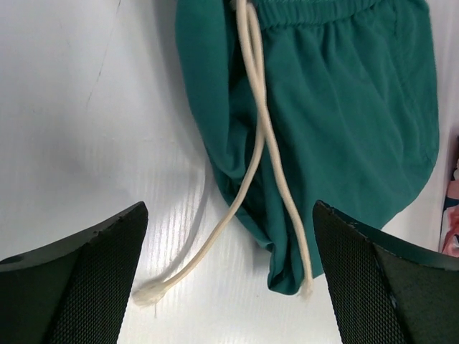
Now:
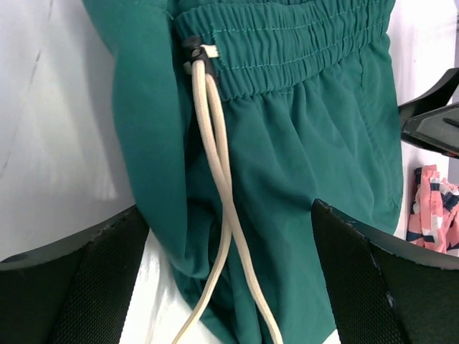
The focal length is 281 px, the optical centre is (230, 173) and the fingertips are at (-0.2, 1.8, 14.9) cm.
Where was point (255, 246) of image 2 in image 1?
[285, 152]
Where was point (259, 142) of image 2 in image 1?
[290, 64]
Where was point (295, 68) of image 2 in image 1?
[326, 8]
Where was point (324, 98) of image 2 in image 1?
[354, 41]
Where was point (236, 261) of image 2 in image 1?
[267, 164]
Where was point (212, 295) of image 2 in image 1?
[246, 197]
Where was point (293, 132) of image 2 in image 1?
[320, 61]
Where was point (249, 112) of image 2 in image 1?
[282, 39]
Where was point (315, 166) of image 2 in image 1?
[340, 95]
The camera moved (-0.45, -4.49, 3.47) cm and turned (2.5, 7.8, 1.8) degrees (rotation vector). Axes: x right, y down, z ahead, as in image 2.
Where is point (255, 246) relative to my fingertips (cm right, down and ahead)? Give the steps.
Match in image 1: (285, 152)
Lens distortion: small
Without the rotation = (285, 152) rotated by (-2.5, -7.8, -1.8) degrees = (246, 163)
Shift in y = 163 - 246 = -83 px
Pixels from centre = 163 - 173 = -10 px
Depth = (focal length · move down - pixels from centre · move ahead) / shift = (281 · (-4.49) - (-10) · 3.47) / (-83) = (-1261.69 - (-34.7)) / (-83) = -1226.99 / (-83) = 14.8 cm
Right of the camera = (x - centre x) · depth / focal length = (255 - 230) · 14.8 / 281 = 1.3 cm
Down from the camera = (y - centre y) · depth / focal length = (246 - 173) · 14.8 / 281 = 3.8 cm
From the fingertips = (right, down, depth) - fingertips = (1.3, 3.8, 14.8) - (-0.2, 1.8, 14.9) = (1.5, 2.0, -0.1) cm
Is that point where the fingertips would close? maybe
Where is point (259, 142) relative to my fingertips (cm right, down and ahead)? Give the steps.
Match in image 1: (290, 64)
Lens distortion: small
Without the rotation = (290, 64) rotated by (-2.5, -7.8, -1.8) degrees = (247, 79)
Shift in y = 79 - 142 = -63 px
Pixels from centre = 79 - 173 = -94 px
Depth = (focal length · move down - pixels from centre · move ahead) / shift = (281 · (-4.49) - (-94) · 3.47) / (-63) = (-1261.69 - (-326.18)) / (-63) = -935.51 / (-63) = 14.8 cm
Right of the camera = (x - centre x) · depth / focal length = (259 - 230) · 14.8 / 281 = 1.5 cm
Down from the camera = (y - centre y) · depth / focal length = (142 - 173) · 14.8 / 281 = -1.6 cm
From the fingertips = (right, down, depth) - fingertips = (1.5, -1.6, 14.8) - (-0.2, 1.8, 14.9) = (1.7, -3.4, -0.1) cm
Is that point where the fingertips would close? no
